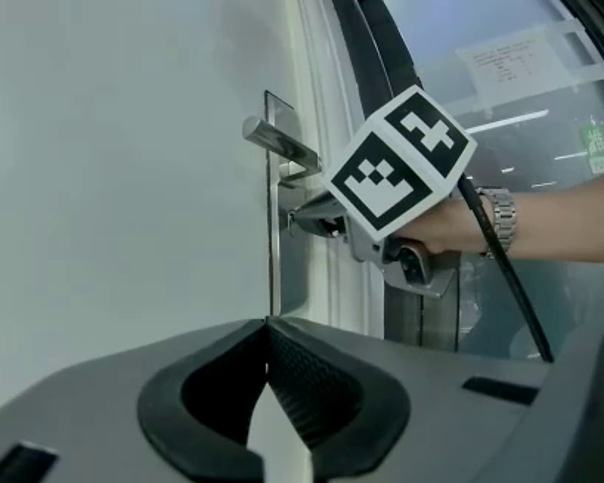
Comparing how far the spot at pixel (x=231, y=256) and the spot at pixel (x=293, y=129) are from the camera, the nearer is the spot at pixel (x=231, y=256).
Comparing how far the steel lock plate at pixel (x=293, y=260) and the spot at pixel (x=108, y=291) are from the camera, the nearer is the spot at pixel (x=108, y=291).
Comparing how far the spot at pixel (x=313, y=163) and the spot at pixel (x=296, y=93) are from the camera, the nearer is the spot at pixel (x=313, y=163).
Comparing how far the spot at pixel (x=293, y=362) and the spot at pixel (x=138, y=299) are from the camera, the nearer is the spot at pixel (x=293, y=362).
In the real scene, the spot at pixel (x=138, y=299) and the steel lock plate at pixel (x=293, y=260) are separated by 7.9 inches, point to point.
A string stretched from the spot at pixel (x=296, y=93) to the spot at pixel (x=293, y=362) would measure 16.3 inches.
